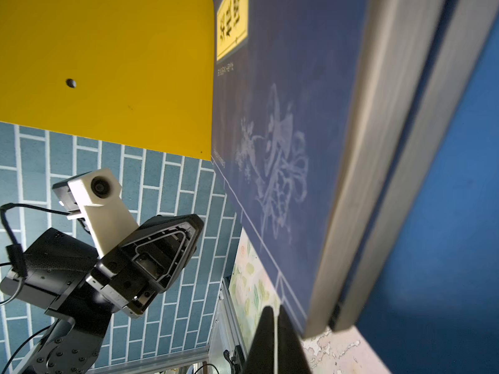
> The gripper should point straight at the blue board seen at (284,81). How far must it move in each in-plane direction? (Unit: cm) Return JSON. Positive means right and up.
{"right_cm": 0.6, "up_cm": 8.8}
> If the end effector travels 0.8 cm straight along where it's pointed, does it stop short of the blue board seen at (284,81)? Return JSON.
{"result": true}
